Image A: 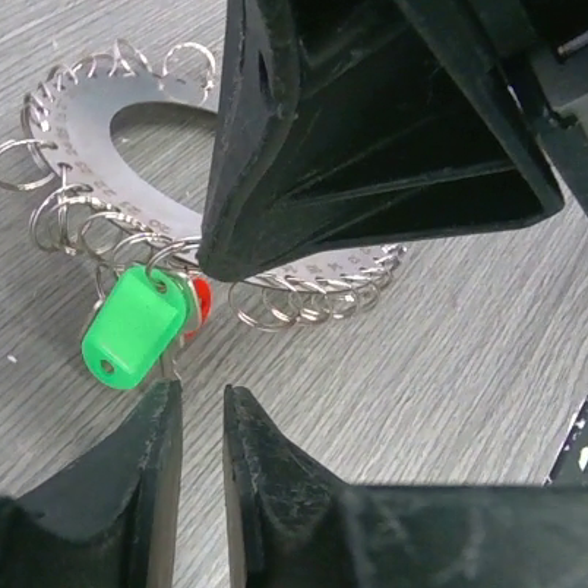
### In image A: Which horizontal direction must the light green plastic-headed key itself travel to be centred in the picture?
Right.

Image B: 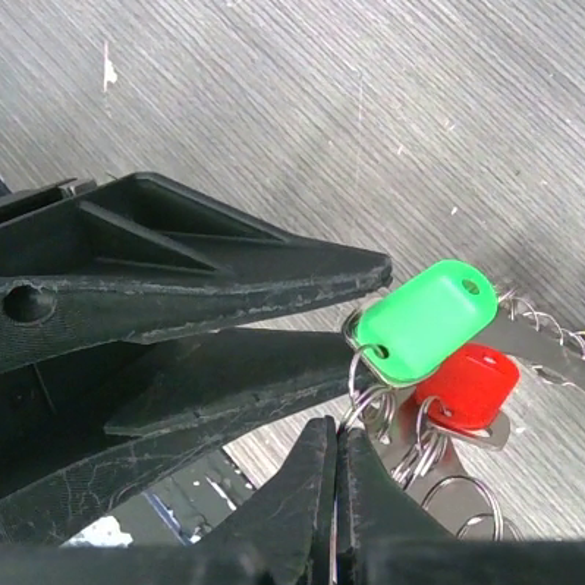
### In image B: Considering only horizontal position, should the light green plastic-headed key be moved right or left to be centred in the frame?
Left.

